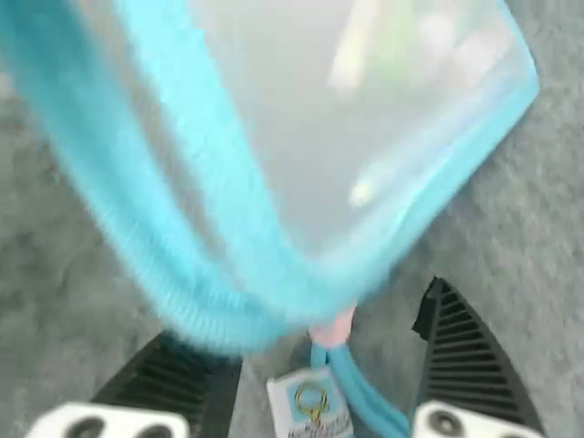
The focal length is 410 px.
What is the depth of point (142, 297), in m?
0.16
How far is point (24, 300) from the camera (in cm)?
14.8
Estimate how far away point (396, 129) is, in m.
0.19
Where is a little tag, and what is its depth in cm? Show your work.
Pixel: (310, 401)
Opposite edges: (272, 413), (344, 400)
Apparent size = √((344 − 272)² + (413 − 400)²) = 73 px
Actual size ≈ 2.9 cm
Depth = focal length × actual size ÷ apparent size = 410 × 2.9 ÷ 73 = 16.3 cm
